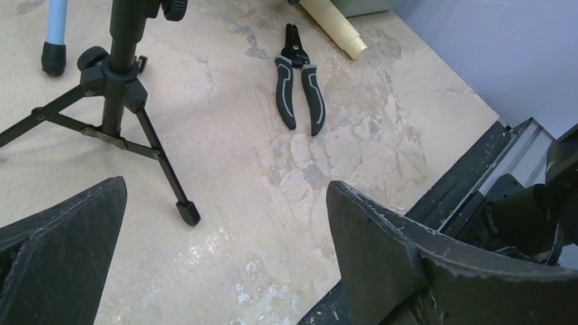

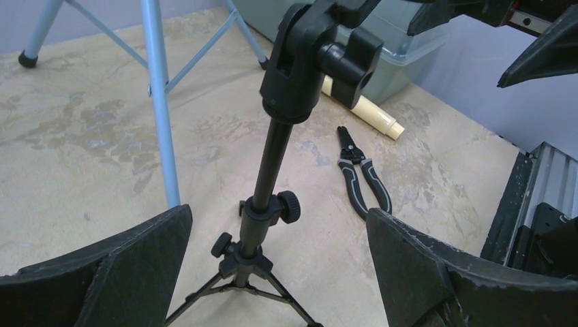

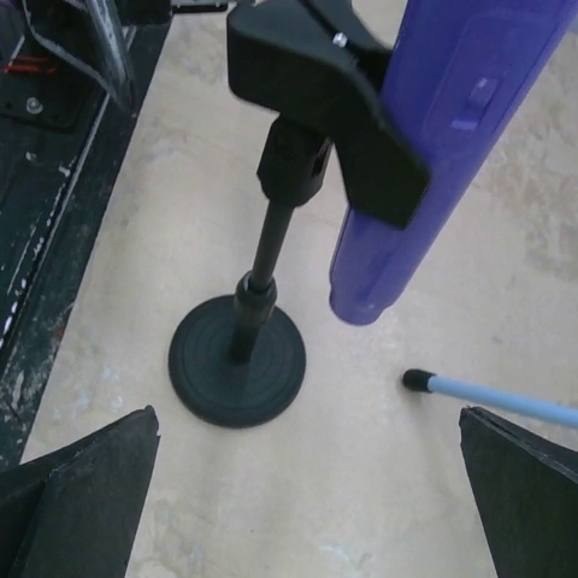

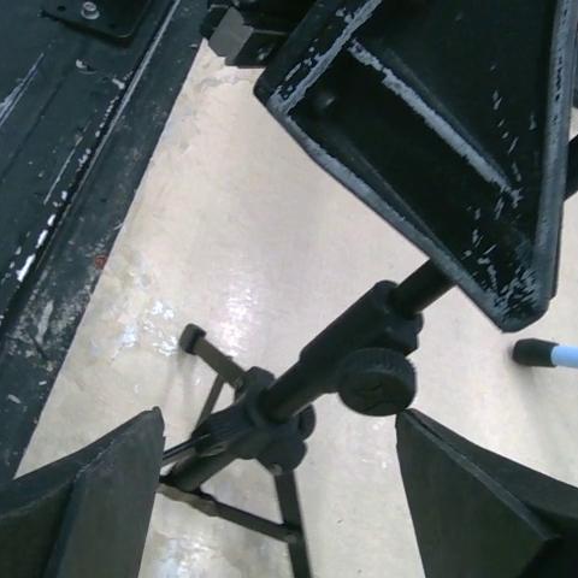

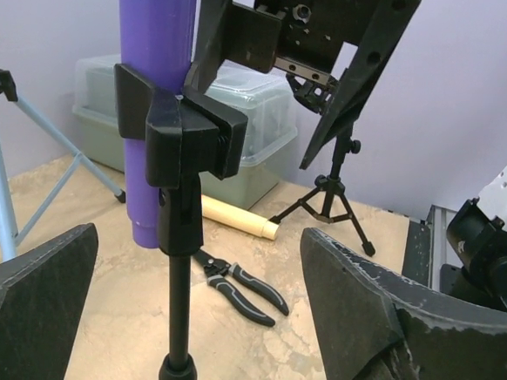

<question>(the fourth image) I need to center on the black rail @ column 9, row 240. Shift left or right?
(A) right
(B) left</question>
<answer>B</answer>
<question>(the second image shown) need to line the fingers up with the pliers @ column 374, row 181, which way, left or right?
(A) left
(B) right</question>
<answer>B</answer>
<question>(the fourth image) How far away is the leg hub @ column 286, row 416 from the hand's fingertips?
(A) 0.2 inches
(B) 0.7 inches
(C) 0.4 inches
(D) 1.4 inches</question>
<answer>D</answer>
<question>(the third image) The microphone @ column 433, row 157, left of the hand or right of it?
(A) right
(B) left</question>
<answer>A</answer>
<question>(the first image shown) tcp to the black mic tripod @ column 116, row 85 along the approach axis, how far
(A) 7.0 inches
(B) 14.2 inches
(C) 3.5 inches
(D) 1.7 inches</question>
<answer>C</answer>
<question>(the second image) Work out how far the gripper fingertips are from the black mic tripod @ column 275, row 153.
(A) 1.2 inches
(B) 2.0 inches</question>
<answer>A</answer>
